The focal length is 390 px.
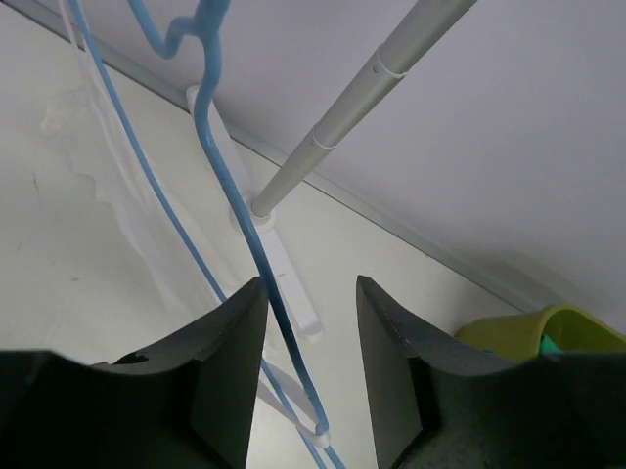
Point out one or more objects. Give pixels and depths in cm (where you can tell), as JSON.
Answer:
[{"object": "thin blue wire hanger", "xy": [231, 194]}, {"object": "grey metal clothes rail", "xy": [342, 107], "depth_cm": 25.0}]

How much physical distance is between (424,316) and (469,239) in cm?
14.3

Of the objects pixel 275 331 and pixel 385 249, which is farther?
pixel 385 249

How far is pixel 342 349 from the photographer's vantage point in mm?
542

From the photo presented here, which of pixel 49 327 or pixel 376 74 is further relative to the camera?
pixel 49 327

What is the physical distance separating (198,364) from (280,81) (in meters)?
0.44

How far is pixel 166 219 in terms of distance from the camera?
48.3 centimetres

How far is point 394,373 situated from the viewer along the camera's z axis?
0.08m

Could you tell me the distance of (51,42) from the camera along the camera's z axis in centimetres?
47.5

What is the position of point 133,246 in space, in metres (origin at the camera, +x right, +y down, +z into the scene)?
(-0.218, 0.007, 0.459)

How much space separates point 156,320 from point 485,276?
0.55m

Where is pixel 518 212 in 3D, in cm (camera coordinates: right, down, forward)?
(27.6, -3.8, 51.7)

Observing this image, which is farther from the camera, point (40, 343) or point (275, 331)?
point (275, 331)

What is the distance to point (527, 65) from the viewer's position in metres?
0.34

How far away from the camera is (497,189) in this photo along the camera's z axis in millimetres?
490

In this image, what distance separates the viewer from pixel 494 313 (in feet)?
2.23

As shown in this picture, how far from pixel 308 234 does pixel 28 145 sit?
1.177 feet

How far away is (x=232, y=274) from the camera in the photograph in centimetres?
50.1
